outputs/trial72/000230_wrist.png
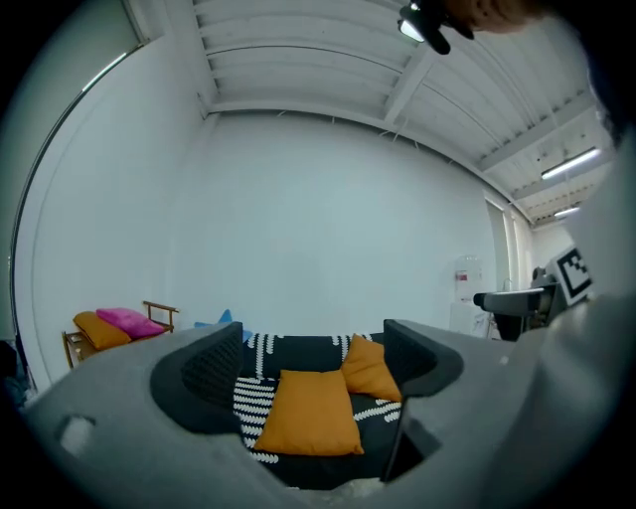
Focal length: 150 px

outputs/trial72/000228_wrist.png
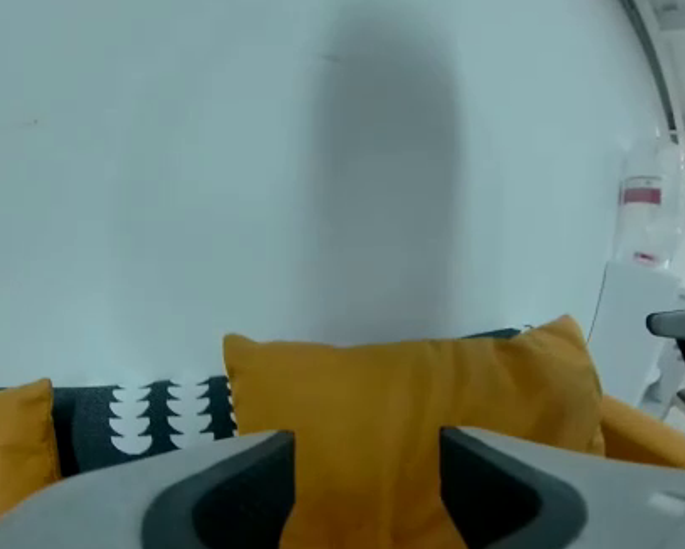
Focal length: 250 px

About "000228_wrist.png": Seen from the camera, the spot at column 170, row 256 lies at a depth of 23.2cm.
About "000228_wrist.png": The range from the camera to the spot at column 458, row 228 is 35.0cm.
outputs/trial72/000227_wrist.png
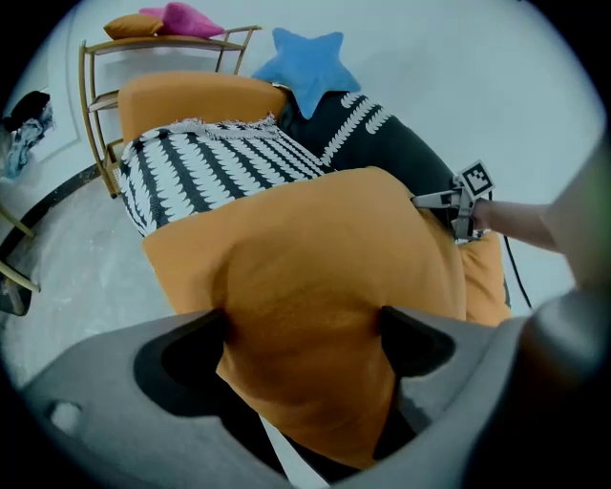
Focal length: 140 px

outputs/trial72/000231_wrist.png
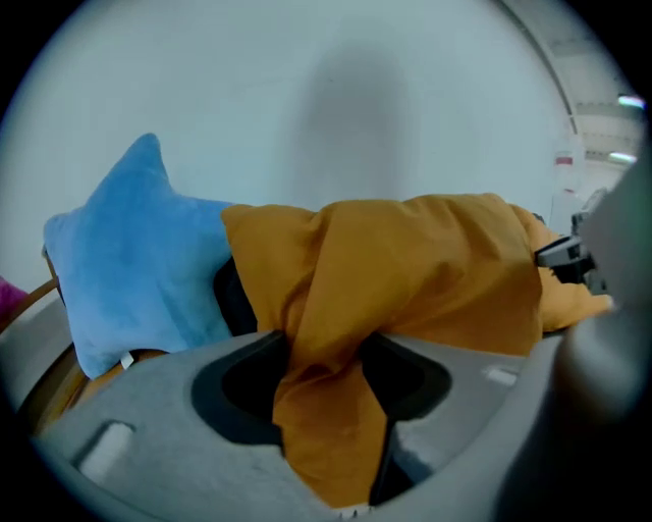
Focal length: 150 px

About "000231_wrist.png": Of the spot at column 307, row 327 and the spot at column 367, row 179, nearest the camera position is the spot at column 307, row 327.
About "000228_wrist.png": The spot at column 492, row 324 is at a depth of 41.5cm.
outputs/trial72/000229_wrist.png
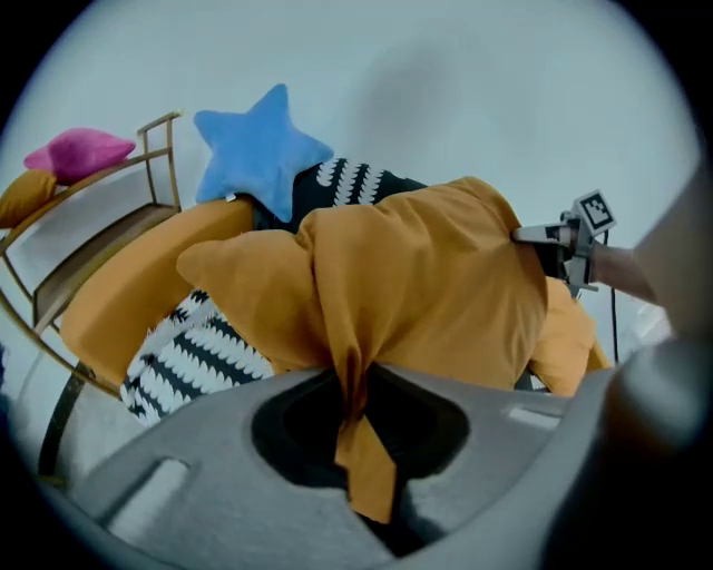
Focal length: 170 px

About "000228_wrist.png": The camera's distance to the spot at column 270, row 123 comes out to 24.7cm.
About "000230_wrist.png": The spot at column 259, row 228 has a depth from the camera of 106.1cm.
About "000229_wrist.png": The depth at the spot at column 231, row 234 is 35.5cm.
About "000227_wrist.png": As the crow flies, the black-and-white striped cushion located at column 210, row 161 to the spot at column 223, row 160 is 2.8cm.
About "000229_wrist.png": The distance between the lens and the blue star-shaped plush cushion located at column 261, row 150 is 28.4cm.
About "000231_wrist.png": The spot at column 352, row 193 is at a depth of 27.1cm.
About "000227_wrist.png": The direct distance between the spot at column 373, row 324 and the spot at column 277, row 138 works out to 56.6cm.
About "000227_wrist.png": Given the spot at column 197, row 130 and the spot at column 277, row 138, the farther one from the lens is the spot at column 277, row 138.
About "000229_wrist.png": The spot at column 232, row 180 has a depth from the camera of 29.5cm.
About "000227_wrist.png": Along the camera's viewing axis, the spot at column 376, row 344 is 9.8cm out.
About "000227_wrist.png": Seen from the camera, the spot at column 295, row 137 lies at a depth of 49.0cm.
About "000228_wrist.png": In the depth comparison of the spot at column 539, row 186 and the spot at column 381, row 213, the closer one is the spot at column 381, row 213.
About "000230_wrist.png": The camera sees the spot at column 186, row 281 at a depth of 91.1cm.
